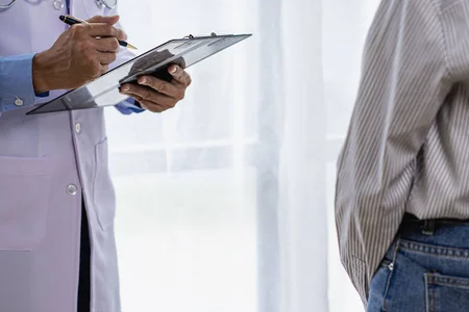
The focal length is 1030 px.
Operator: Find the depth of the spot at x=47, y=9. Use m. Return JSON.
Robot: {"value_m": 1.54}
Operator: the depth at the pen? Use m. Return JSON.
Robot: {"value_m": 1.48}
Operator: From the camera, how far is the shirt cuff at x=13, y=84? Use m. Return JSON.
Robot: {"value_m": 1.44}
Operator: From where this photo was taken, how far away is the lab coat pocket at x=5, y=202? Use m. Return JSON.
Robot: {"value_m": 1.49}
